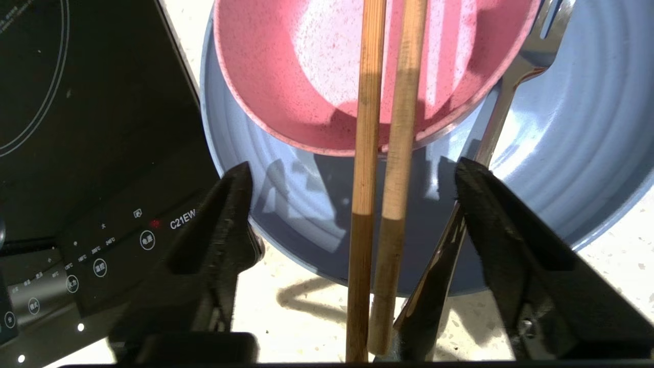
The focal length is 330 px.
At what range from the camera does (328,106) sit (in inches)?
6.27

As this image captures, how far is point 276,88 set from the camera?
14.9cm

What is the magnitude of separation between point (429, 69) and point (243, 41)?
0.270ft

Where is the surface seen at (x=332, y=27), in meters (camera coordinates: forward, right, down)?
(0.163, 0.003, -0.080)

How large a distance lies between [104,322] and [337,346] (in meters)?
0.16

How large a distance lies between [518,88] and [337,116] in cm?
8.1

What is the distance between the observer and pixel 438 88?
0.15 meters

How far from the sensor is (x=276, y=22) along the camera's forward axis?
6.17 inches

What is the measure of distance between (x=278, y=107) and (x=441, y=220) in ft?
0.29

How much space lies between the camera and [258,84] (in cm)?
14.0

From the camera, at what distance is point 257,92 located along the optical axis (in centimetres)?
13.6

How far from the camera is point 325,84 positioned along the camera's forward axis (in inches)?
6.40

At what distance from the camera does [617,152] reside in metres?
0.12

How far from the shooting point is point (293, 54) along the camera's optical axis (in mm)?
164

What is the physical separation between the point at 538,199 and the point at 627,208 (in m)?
0.03

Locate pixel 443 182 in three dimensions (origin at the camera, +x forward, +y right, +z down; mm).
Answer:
(154, 54, -4)

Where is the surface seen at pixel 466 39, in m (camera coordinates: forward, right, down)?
(0.143, 0.060, -0.066)
